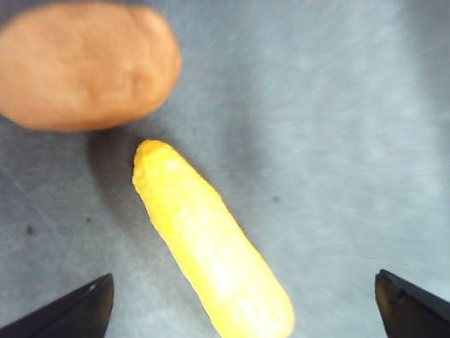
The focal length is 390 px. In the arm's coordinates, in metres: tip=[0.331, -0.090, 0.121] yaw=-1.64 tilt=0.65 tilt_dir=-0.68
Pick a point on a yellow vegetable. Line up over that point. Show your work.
Yellow vegetable: at (210, 245)
Spot straight below the gripper: (184, 280)
Gap right in the picture ≈ 0.009 m
Gap up in the picture ≈ 0.019 m
Picture right, in the arm's axes = (cos(yaw), sin(yaw)) = (cos(-1.64), sin(-1.64)) = (-0.069, -0.998)
Picture up, in the arm's axes = (-sin(yaw), cos(yaw)) = (0.998, -0.069)
Move = gap right × picture right + gap up × picture up = 0.009 × (-0.069, -0.998) + 0.019 × (0.998, -0.069) = (0.018, -0.010) m
Goal = tip + move = (0.331, -0.090) + (0.018, -0.010) = (0.349, -0.100) m
Distance to move = √(0.018² + (-0.010)²) = 0.021 m
Lined up before the move (within 0.02 m)? 0.021 ≥ 0.02, so no
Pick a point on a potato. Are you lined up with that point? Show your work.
Potato: at (76, 65)
Spot straight below the gripper: (184, 280)
Gap right in the picture ≈ -0.059 m
Gap up in the picture ≈ 0.095 m
Picture right, in the arm's axes = (cos(yaw), sin(yaw)) = (cos(-1.64), sin(-1.64)) = (-0.069, -0.998)
Picture up, in the arm's axes = (-sin(yaw), cos(yaw)) = (0.998, -0.069)
Move = gap right × picture right + gap up × picture up = -0.059 × (-0.069, -0.998) + 0.095 × (0.998, -0.069) = (0.099, 0.052) m
Goal = tip + move = (0.331, -0.090) + (0.099, 0.052) = (0.430, -0.038) m
Distance to move = √(0.099² + 0.052²) = 0.112 m
Lined up (within 0.02 m)? 0.112 ≥ 0.02, so no
